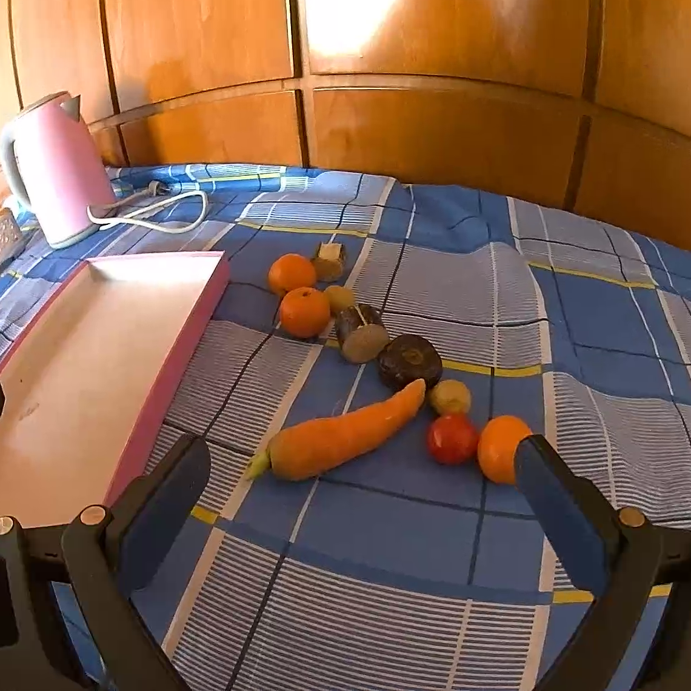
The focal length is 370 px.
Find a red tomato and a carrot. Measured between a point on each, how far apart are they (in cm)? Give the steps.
Red tomato: pixel (452, 437), depth: about 19.6 cm
Carrot: pixel (303, 451), depth: about 18.7 cm
Difference in the image plane: about 8.1 cm
Depth difference = 19.6 - 18.7 = 0.9 cm
Straight-line distance = sqrt(difference in the image plane^2 + depth difference^2) = sqrt(8.1^2 + 0.9^2) = 8.1 cm
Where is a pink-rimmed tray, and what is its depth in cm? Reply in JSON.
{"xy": [88, 377], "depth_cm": 24.4}
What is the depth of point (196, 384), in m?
0.248
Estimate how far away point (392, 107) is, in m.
0.435
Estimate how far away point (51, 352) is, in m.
0.265
